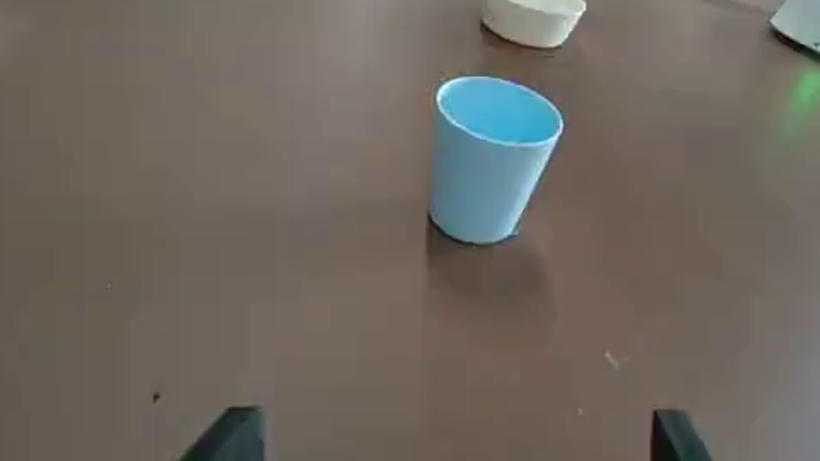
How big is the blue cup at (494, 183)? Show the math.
Physical size ≈ 10.3 cm
Endpoints: (491, 243), (501, 80)
Size in the image = √((501 - 491)² + (243 - 80)²) = 163 px
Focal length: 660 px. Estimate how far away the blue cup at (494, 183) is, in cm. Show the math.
Depth = focal length · physical size / size in the image = 660 · 10.3 / 163 = 41.7 cm
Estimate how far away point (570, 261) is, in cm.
42.8
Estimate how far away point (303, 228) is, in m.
0.389
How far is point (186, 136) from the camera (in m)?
0.429
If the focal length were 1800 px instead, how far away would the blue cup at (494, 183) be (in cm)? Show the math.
Depth = focal length · physical size / size in the image = 1800 · 10.3 / 163 = 113.7 cm
